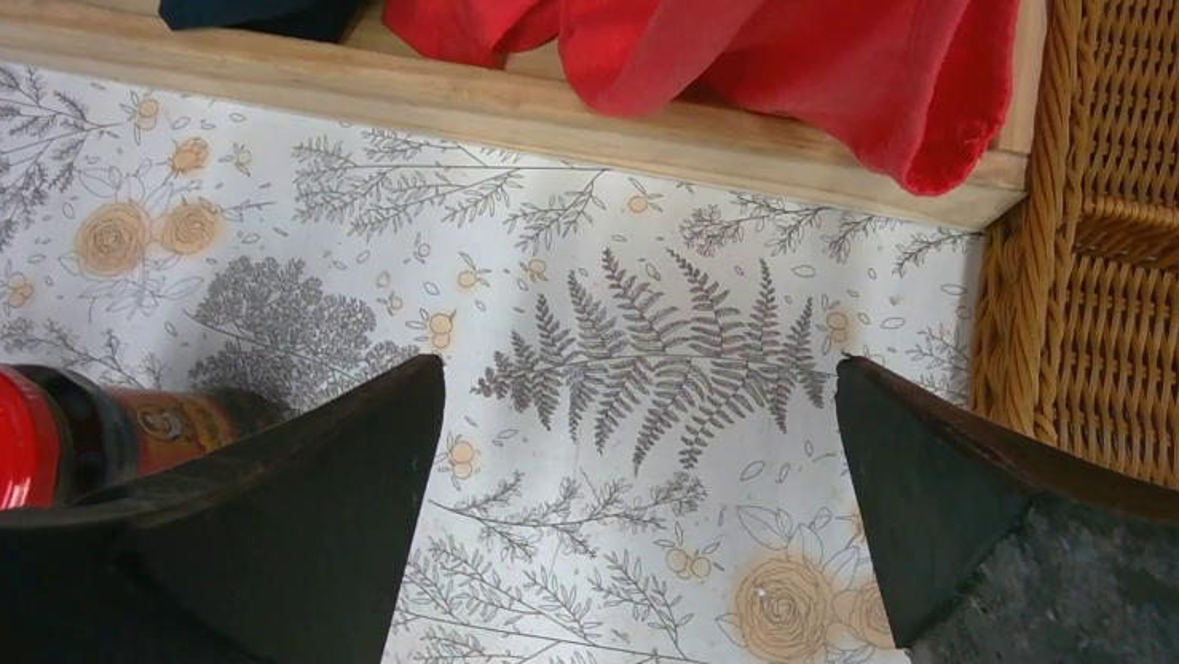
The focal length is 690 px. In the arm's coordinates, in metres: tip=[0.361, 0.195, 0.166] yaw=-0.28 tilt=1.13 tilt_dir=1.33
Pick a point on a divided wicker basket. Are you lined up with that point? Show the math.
Divided wicker basket: pixel (1171, 297)
Going straight down, the gripper lands at: (669, 417)
Error right in the image ≈ 0.217 m
Error up in the image ≈ 0.050 m
Image right, in the arm's axes = (cos(yaw), sin(yaw)) = (cos(-0.28), sin(-0.28)) = (0.961, -0.276)
Image up, in the arm's axes = (-sin(yaw), cos(yaw)) = (0.276, 0.961)
Move = error right × image right + error up × image up = 0.217 × (0.961, -0.276) + 0.050 × (0.276, 0.961) = (0.222, -0.012) m
New position = tip + move = (0.361, 0.195) + (0.222, -0.012) = (0.583, 0.183) m
Distance to move = √(0.222² + (-0.012)²) = 0.222 m
Lined up (within 0.02 m)? 0.222 ≥ 0.02, so no
